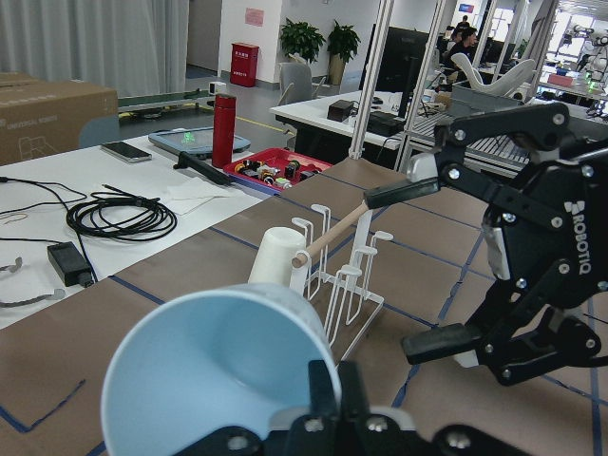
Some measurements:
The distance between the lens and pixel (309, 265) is 0.52 m.
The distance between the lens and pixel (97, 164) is 1.27 m.
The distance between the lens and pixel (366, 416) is 0.12 m.
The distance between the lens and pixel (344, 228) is 0.61 m.
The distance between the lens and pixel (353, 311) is 0.72 m.
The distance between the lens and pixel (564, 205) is 0.22 m.
